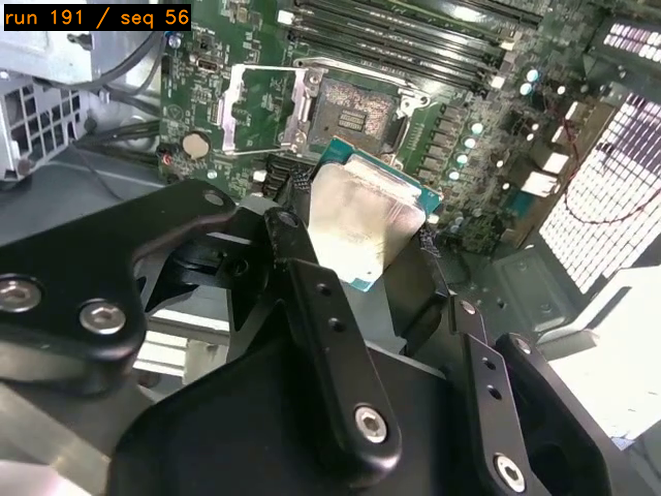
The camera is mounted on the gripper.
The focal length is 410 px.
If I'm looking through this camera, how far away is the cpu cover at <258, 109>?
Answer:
Close to 30.9 cm.
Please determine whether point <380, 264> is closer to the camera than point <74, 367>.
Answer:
Nope.
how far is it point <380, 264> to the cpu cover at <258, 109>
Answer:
Somewhere around 20.1 cm.
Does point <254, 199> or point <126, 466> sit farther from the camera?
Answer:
Probably point <254, 199>.
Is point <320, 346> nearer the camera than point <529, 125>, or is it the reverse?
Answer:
Looks like point <320, 346>.
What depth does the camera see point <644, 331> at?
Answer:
24.7 cm, roughly.
